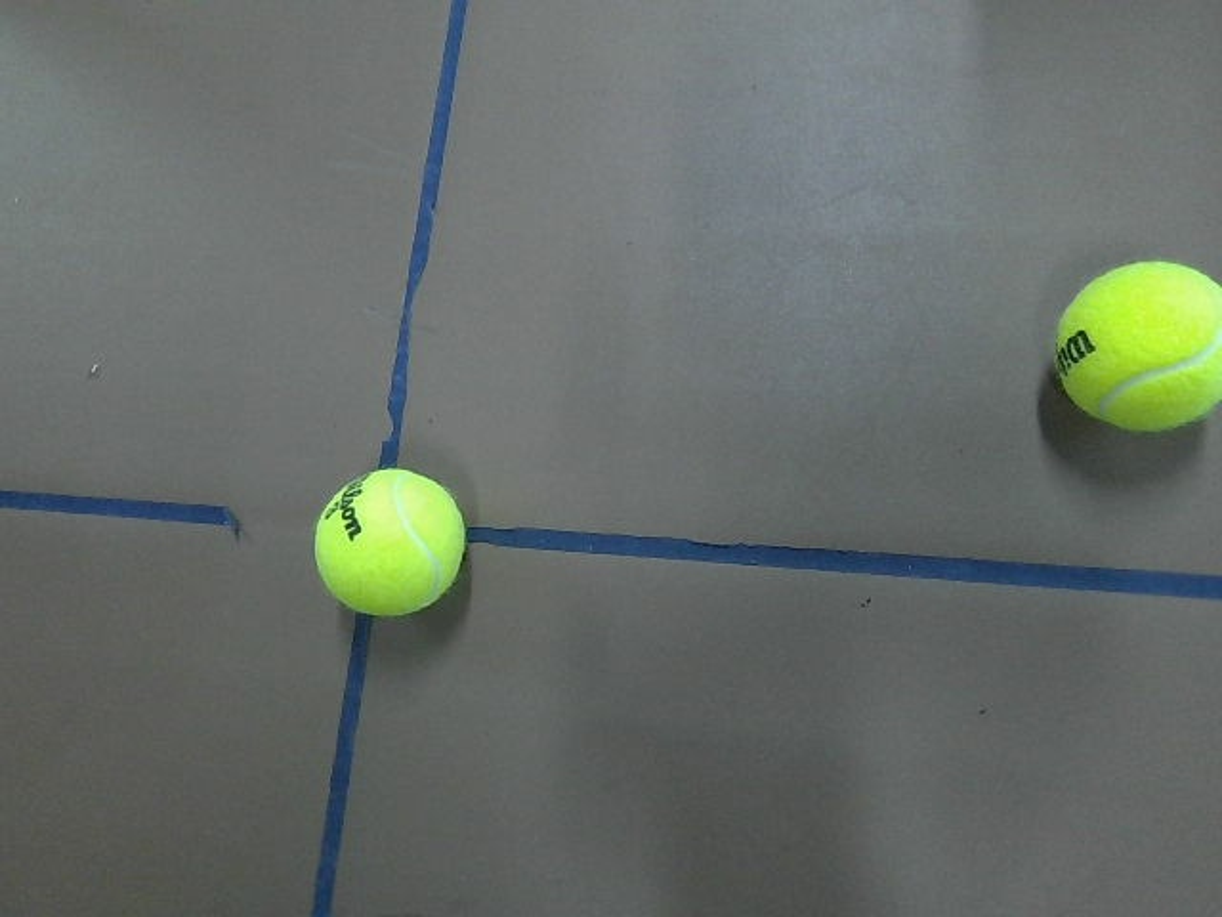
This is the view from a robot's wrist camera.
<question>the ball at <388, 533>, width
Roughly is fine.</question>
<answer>It measures about 7 cm.</answer>
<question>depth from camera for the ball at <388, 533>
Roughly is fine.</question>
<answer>39 cm from the camera.</answer>
